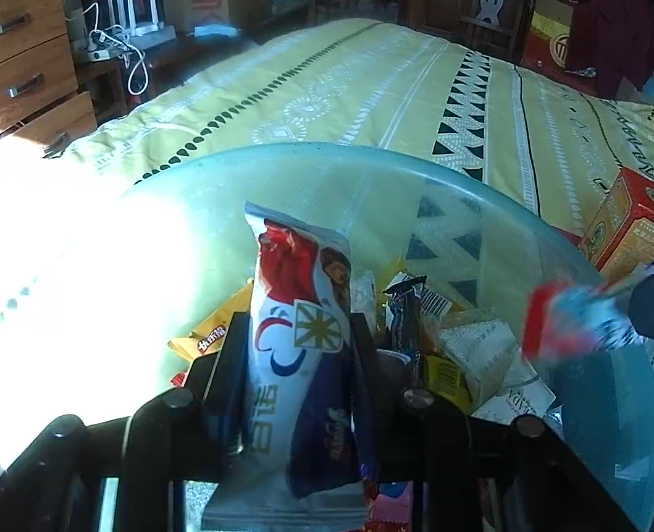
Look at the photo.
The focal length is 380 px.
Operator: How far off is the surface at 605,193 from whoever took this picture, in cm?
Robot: 53.2cm
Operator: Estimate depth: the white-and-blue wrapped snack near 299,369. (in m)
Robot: 0.088m
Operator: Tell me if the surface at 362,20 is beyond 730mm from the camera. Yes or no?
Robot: yes
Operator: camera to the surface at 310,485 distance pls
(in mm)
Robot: 75mm
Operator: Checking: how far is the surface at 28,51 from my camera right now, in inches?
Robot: 24.4in
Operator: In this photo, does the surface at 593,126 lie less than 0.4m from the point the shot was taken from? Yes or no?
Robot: no
